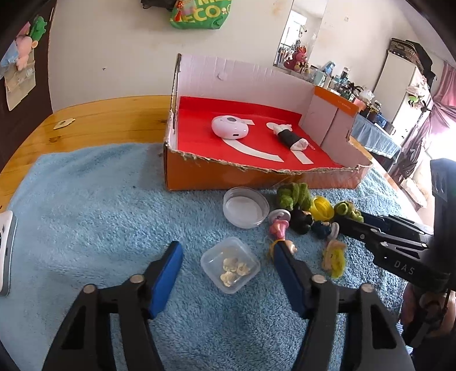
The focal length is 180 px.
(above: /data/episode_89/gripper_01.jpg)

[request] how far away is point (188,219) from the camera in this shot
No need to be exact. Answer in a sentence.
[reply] The distance from the camera to point (188,219) comes out to 142 mm.
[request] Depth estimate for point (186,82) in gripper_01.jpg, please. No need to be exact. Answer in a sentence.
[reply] The z-distance from the camera to point (186,82) in gripper_01.jpg is 263 mm.
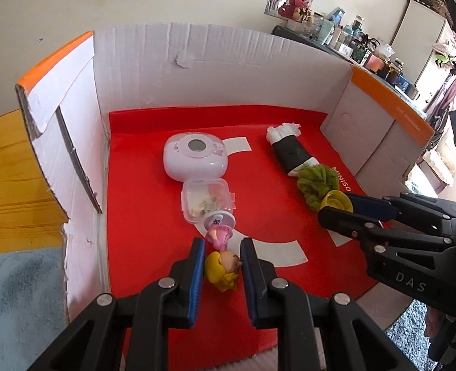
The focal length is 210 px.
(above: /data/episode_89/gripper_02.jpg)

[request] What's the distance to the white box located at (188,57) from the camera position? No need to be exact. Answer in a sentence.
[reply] Along the camera's viewing axis, the white box located at (188,57) is 151 mm out.
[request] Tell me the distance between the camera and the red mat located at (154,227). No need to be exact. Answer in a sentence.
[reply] The estimated depth of the red mat located at (154,227) from the camera is 134 mm.
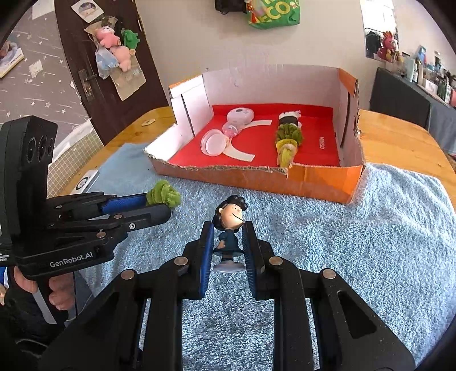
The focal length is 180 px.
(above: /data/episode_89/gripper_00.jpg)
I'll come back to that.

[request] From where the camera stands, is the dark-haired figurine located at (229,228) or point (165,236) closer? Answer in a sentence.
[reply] Checking the dark-haired figurine located at (229,228) against point (165,236), the one with less depth is the dark-haired figurine located at (229,228).
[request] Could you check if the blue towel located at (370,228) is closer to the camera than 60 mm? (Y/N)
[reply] N
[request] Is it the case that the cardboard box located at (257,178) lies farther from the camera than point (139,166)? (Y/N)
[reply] N
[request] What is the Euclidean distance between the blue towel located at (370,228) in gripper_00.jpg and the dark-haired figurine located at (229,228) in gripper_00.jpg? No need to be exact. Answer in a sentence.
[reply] The blue towel located at (370,228) in gripper_00.jpg and the dark-haired figurine located at (229,228) in gripper_00.jpg sit about 141 mm from each other.
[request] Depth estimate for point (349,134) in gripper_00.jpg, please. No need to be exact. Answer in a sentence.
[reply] Relative to the camera, point (349,134) in gripper_00.jpg sits at a depth of 185 mm.
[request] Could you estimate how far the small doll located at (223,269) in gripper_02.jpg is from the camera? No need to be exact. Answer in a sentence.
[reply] The small doll located at (223,269) in gripper_02.jpg has a depth from the camera of 106 mm.
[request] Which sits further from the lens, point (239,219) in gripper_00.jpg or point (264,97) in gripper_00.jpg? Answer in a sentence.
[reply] Between point (264,97) in gripper_00.jpg and point (239,219) in gripper_00.jpg, the one lying at greater depth is point (264,97) in gripper_00.jpg.
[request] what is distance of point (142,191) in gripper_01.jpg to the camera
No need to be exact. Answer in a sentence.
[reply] Point (142,191) in gripper_01.jpg appears at a camera distance of 153 mm.
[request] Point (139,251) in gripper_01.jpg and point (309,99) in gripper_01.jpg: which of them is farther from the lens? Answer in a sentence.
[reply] Checking point (139,251) in gripper_01.jpg against point (309,99) in gripper_01.jpg, the farther from the camera turns out to be point (309,99) in gripper_01.jpg.
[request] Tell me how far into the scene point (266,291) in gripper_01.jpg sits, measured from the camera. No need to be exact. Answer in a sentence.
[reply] Seen from the camera, point (266,291) in gripper_01.jpg lies at a depth of 110 mm.
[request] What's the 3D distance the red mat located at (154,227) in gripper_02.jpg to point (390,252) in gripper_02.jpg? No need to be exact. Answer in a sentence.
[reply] The distance separating the red mat located at (154,227) in gripper_02.jpg and point (390,252) in gripper_02.jpg is roughly 148 mm.
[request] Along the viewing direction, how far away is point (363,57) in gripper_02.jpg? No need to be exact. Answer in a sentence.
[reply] The picture puts point (363,57) in gripper_02.jpg at a depth of 899 mm.
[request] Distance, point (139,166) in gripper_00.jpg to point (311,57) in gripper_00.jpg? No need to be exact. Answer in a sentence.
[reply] The vector from point (139,166) in gripper_00.jpg to point (311,57) in gripper_00.jpg has a length of 1245 mm.
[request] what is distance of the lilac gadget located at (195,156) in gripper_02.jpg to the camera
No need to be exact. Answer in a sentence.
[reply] The camera sees the lilac gadget located at (195,156) in gripper_02.jpg at a depth of 152 mm.
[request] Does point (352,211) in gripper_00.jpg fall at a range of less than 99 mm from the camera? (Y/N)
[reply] N
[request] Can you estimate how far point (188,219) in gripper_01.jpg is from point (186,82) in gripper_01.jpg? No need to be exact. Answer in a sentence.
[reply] The Euclidean distance from point (186,82) in gripper_01.jpg to point (188,219) in gripper_01.jpg measures 242 mm.
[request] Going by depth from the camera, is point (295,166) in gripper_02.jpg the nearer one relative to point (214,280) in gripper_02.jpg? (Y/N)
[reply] N
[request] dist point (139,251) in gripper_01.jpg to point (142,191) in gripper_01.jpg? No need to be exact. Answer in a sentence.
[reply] A straight line from point (139,251) in gripper_01.jpg to point (142,191) in gripper_01.jpg would be 61 mm long.
